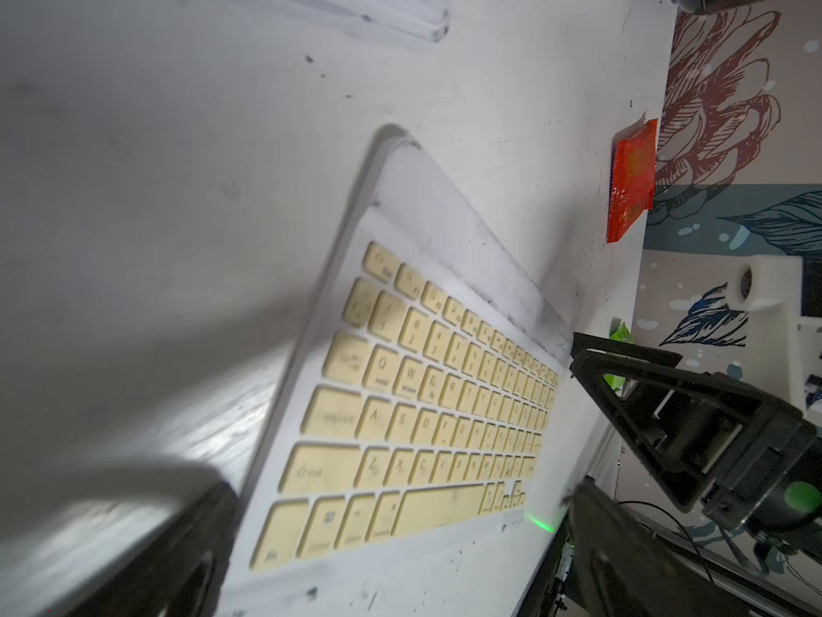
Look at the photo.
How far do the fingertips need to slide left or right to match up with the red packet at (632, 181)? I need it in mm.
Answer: Right by 208 millimetres
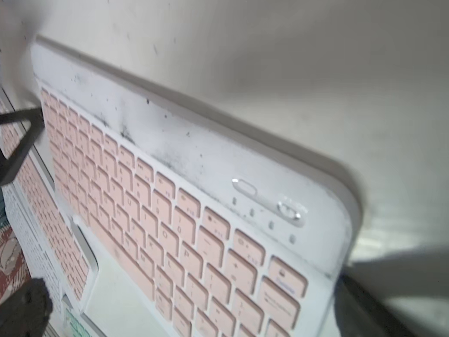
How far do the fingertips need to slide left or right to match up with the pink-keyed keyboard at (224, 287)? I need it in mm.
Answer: Right by 15 millimetres
